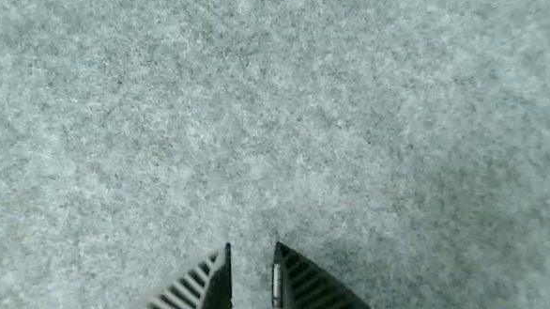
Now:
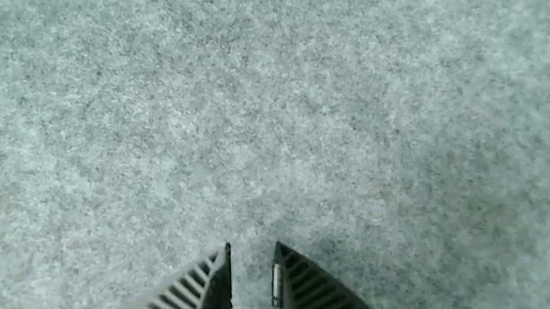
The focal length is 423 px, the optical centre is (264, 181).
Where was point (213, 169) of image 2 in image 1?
[229, 179]
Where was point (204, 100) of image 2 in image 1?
[222, 110]
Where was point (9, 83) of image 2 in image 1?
[32, 89]
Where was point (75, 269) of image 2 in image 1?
[92, 273]
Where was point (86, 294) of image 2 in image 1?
[102, 298]
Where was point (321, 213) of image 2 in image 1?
[334, 225]
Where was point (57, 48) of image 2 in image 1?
[80, 56]
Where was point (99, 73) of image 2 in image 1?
[120, 82]
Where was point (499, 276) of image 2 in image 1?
[509, 291]
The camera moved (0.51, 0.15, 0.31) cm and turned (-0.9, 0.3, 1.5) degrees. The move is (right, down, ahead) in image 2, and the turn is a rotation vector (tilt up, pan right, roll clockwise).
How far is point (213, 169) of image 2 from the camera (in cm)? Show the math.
Match in image 1: (229, 179)
Lens distortion: small
Corrected for the turn = (229, 179) rotated by (0.9, -0.3, -1.5) degrees = (227, 173)
Disparity in x = 227 - 213 = 14 px
Pixels from centre = 227 - 264 = -37 px
Depth = (focal length * move right - pixels from centre * move ahead) / disparity = (423 * 0.51 - (-37) * 0.31) / 14 = (215.73 - (-11.47)) / 14 = 227.2 / 14 = 16.2 cm
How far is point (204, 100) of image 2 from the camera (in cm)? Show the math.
Match in image 1: (222, 110)
Lens distortion: small
Corrected for the turn = (222, 110) rotated by (0.9, -0.3, -1.5) degrees = (218, 104)
Disparity in x = 218 - 204 = 14 px
Pixels from centre = 218 - 264 = -46 px
Depth = (focal length * move right - pixels from centre * move ahead) / disparity = (423 * 0.51 - (-46) * 0.31) / 14 = (215.73 - (-14.26)) / 14 = 229.99 / 14 = 16.4 cm
